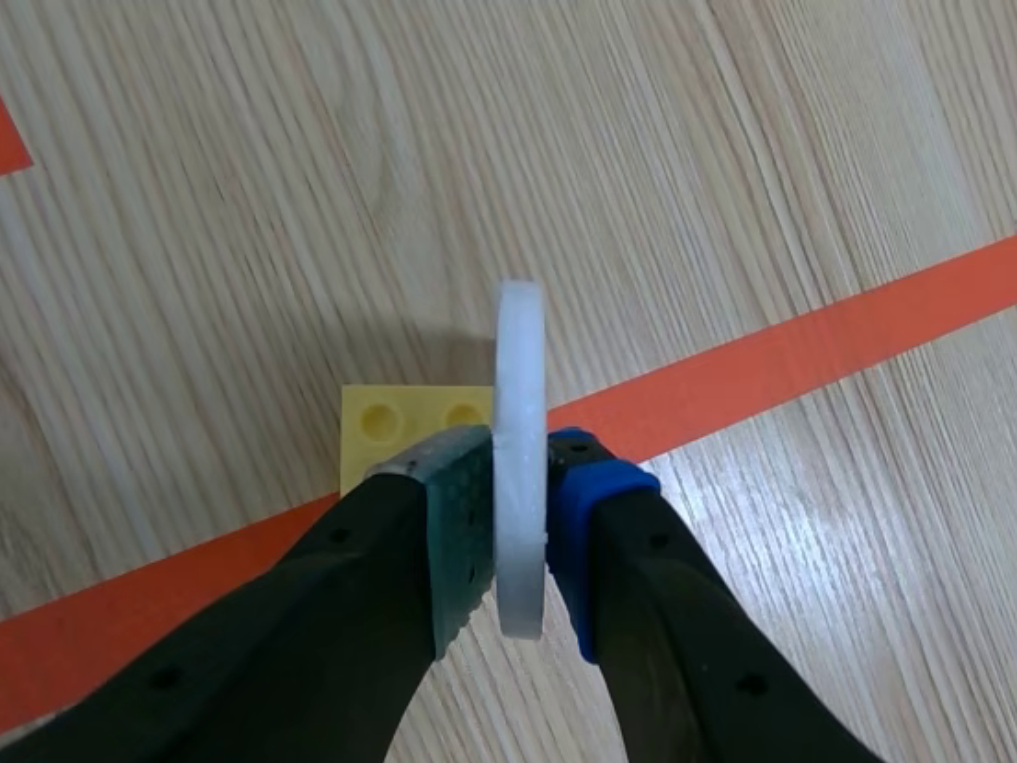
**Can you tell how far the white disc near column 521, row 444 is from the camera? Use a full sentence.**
Seen from the camera, the white disc near column 521, row 444 lies at a depth of 9.2 centimetres.

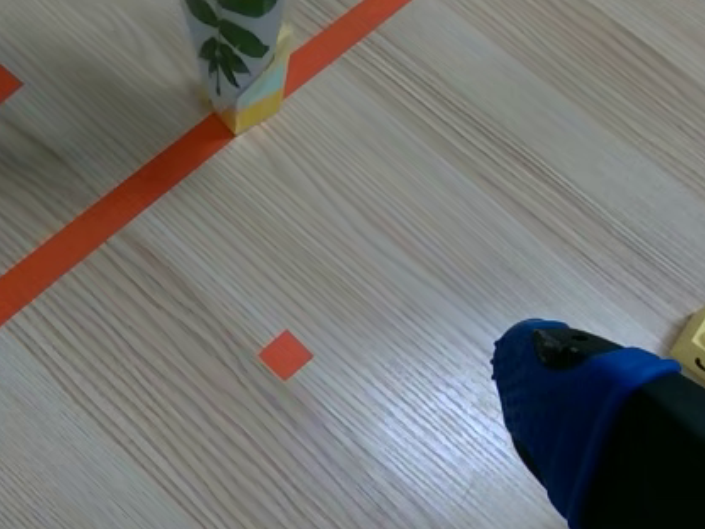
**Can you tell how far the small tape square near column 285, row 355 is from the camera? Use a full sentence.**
Seen from the camera, the small tape square near column 285, row 355 lies at a depth of 32.9 centimetres.

